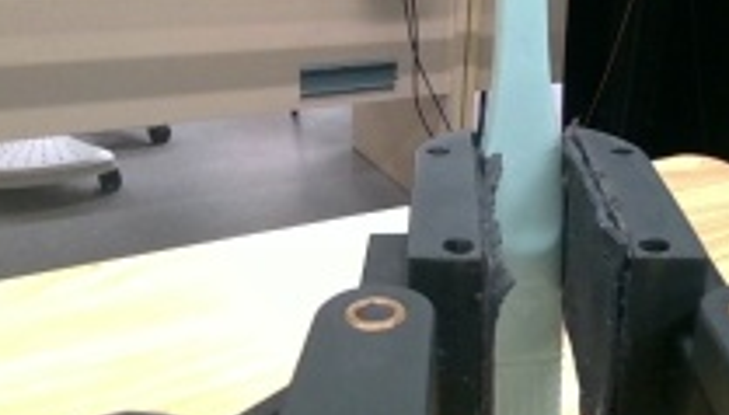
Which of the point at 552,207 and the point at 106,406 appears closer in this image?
the point at 552,207

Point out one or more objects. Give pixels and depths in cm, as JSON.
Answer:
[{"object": "pale green toothbrush", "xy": [521, 137], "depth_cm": 10.4}]

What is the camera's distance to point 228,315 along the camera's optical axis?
361mm

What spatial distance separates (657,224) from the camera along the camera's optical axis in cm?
8.0

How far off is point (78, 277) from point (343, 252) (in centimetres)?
13.2

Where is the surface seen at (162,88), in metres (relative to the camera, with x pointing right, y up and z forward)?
(-0.392, 0.235, 1.526)

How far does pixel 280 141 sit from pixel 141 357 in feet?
7.04

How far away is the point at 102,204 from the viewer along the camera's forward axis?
2037 millimetres

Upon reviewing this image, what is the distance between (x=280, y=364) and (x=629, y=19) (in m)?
1.32

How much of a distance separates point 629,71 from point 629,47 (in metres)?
0.05

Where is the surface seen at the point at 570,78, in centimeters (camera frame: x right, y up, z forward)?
(45.1, 28.2, 160.3)

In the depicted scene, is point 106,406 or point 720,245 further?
point 720,245

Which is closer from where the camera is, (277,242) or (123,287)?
(123,287)

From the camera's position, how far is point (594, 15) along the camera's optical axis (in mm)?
1500

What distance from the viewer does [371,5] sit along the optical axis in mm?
1621

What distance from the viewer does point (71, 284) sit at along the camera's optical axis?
1.274 feet

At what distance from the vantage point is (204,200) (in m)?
2.05

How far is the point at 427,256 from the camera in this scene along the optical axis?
7.8 cm
